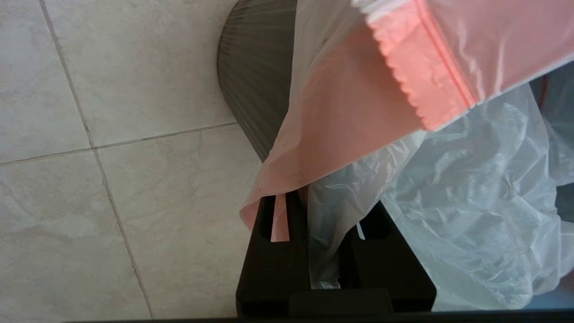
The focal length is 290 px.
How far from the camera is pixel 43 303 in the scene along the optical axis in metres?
0.353

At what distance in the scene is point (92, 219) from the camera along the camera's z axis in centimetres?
34.3

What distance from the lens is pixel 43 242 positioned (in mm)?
329

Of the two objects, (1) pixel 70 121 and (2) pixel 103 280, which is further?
(2) pixel 103 280

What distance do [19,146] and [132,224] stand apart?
0.461ft

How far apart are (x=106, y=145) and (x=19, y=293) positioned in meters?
0.204

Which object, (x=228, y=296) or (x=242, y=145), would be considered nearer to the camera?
(x=242, y=145)

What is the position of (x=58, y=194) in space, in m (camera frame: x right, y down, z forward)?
(-0.251, 0.034, 0.319)

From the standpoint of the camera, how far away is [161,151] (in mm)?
349

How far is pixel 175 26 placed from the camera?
312 millimetres

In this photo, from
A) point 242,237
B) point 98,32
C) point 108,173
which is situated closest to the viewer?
point 98,32

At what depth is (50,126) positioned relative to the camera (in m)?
0.294

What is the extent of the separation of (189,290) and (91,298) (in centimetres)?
12.4

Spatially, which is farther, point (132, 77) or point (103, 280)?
point (103, 280)

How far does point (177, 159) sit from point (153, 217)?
0.083m

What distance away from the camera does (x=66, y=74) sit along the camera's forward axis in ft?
0.936

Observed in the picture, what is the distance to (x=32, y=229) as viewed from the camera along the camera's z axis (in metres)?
0.320

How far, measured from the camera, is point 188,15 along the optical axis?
313 mm

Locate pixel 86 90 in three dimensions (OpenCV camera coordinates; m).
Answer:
(-0.205, -0.075, 0.297)

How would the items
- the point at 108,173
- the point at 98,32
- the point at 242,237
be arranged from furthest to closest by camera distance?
the point at 242,237 > the point at 108,173 > the point at 98,32

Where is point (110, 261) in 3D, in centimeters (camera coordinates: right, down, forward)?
(-22.5, 12.5, 37.0)

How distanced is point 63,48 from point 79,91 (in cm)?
4.0

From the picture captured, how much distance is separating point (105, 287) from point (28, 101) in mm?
243
